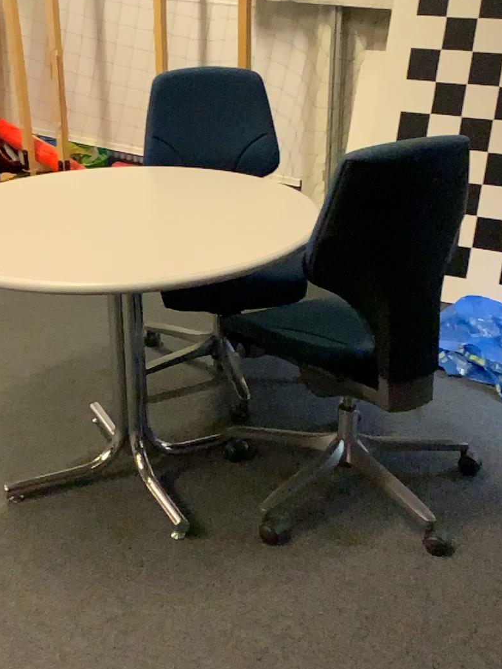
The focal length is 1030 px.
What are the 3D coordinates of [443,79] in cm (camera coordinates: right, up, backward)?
(72, 96, -384)

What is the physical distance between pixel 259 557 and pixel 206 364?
3.54 feet

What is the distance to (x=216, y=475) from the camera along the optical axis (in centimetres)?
281

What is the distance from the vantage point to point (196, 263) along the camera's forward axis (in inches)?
84.4

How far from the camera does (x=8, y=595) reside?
2.30 metres

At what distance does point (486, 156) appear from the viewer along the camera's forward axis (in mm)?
3787

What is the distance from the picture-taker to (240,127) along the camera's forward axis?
320 cm

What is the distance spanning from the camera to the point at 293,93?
14.9 ft

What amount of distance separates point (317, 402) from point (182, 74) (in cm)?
114

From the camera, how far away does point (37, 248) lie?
2.23 m

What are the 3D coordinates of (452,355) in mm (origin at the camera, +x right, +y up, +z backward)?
(662, -65, -3400)

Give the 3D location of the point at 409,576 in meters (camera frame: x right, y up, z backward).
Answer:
(0.36, -0.55, -2.40)

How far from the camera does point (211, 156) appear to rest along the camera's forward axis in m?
3.20

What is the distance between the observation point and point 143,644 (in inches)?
85.4
